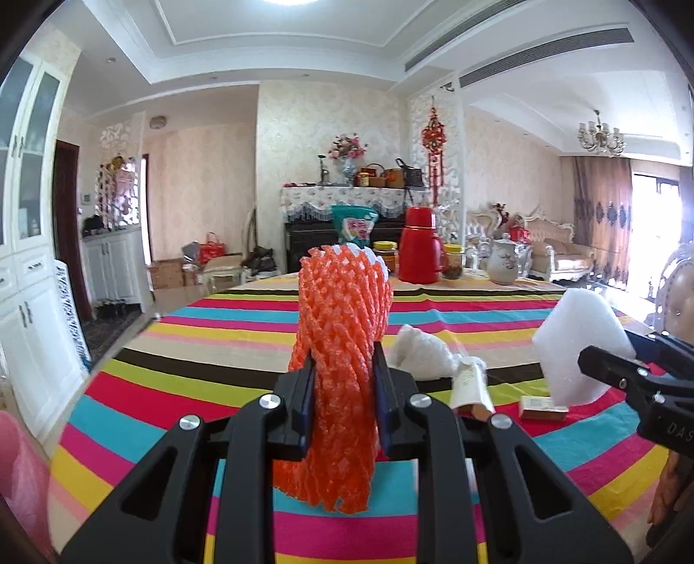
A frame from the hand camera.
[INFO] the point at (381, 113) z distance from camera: 105.0 inches
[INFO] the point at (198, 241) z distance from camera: 141.2 inches
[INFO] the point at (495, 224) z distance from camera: 122.7 inches
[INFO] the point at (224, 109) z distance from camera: 106.1 inches
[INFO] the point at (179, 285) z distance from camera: 134.5 inches
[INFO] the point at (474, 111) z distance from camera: 112.3 inches
